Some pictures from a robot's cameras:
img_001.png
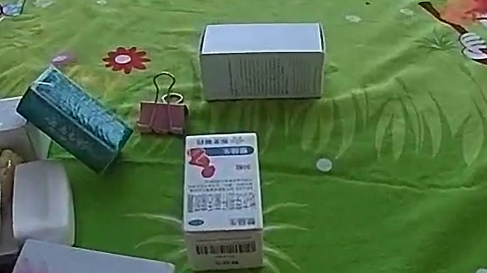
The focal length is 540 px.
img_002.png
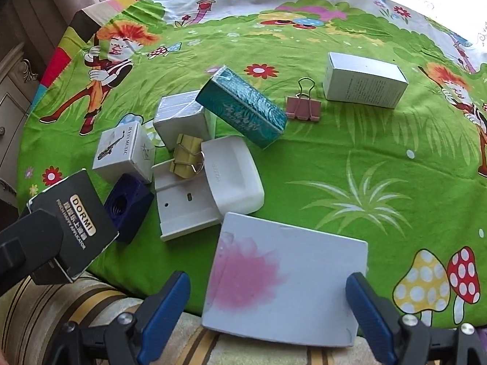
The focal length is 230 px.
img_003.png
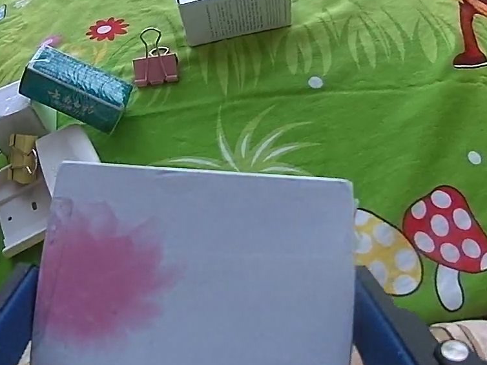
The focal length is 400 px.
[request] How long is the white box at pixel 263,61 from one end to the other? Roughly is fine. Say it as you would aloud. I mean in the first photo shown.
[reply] Three inches.
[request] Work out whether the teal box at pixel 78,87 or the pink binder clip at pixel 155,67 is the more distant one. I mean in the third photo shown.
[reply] The pink binder clip.
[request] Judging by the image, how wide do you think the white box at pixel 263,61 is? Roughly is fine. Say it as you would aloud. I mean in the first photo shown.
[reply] Two inches.
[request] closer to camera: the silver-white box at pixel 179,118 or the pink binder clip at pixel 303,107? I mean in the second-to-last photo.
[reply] The silver-white box.
